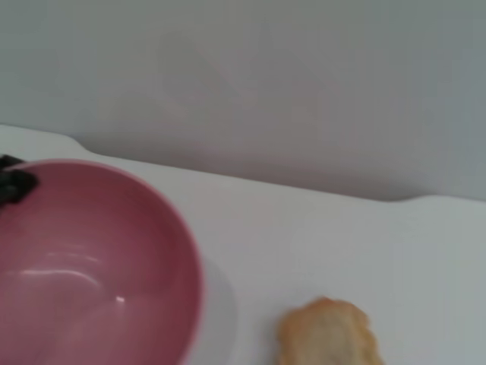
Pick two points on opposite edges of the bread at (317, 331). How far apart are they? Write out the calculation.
Real span ~ 7.1 cm
Edge pixels: (278, 331), (370, 331)
Span in pixels = 370 - 278 = 92 px
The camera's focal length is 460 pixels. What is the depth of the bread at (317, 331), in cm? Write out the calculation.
Distance = focal length * real span / span in pixels = 460 * 7.1 / 92 = 35.5 cm
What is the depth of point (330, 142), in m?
0.447
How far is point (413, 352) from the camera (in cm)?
34.3
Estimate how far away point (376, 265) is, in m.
0.403
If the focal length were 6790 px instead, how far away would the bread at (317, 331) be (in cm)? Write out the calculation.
Distance = focal length * real span / span in pixels = 6790 * 7.1 / 92 = 524.0 cm
